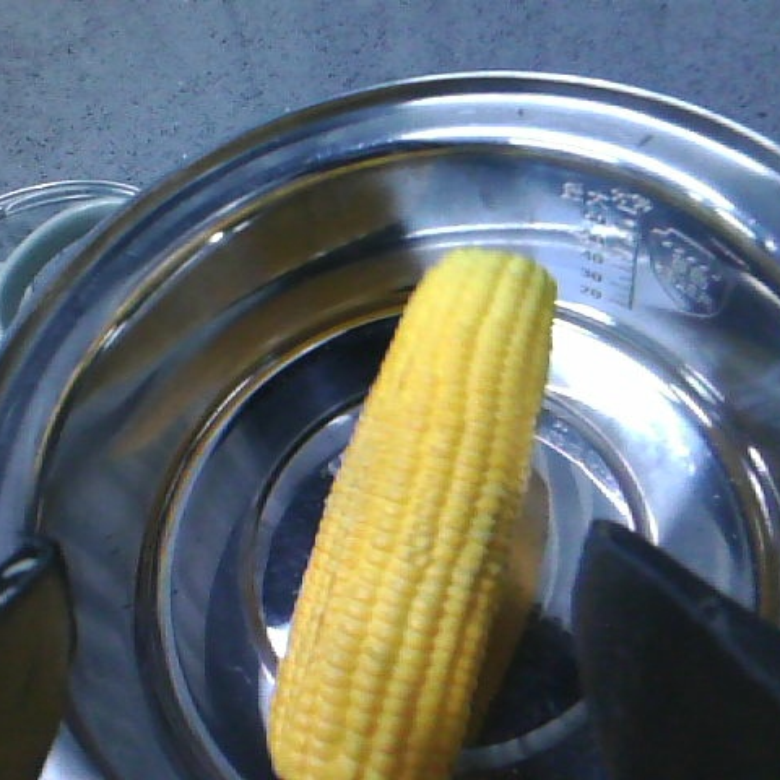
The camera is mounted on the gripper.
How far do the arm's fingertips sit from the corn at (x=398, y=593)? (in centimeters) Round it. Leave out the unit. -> 6
